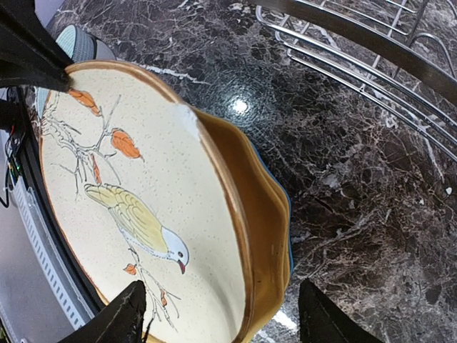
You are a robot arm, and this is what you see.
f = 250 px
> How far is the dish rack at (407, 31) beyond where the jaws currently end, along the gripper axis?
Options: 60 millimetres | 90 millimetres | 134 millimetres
134 millimetres
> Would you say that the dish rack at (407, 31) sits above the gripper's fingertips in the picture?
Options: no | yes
yes
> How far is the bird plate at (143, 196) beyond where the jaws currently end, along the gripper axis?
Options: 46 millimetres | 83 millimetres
46 millimetres
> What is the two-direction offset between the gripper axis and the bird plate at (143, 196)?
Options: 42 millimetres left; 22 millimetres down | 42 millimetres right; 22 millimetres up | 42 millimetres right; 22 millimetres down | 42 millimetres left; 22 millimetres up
42 millimetres left; 22 millimetres up
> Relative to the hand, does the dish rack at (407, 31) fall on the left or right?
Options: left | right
right
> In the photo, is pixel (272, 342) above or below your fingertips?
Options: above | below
below
